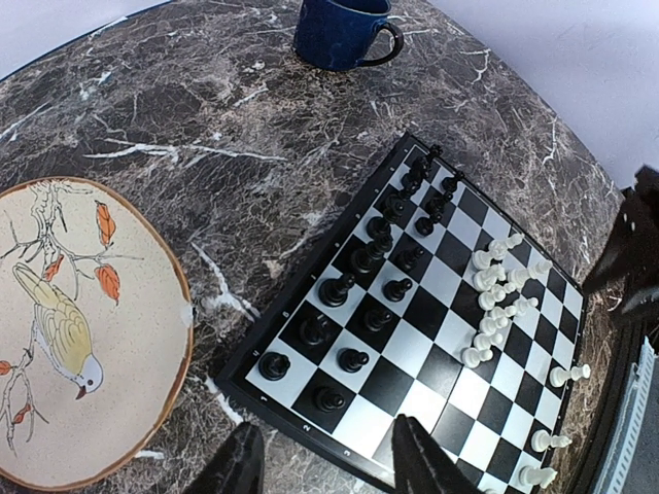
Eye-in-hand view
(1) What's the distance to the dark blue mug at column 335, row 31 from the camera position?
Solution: 0.306m
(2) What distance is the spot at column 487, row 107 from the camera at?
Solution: 0.432m
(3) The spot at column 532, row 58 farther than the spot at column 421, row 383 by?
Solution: 0.281m
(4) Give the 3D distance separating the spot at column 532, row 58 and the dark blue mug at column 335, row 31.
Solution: 0.454m
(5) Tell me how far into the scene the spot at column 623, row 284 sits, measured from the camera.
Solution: 0.391m
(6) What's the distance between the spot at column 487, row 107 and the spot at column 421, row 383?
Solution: 0.391m
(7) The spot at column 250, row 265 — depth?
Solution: 0.246m
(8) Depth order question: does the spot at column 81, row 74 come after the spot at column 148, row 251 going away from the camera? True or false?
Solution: true
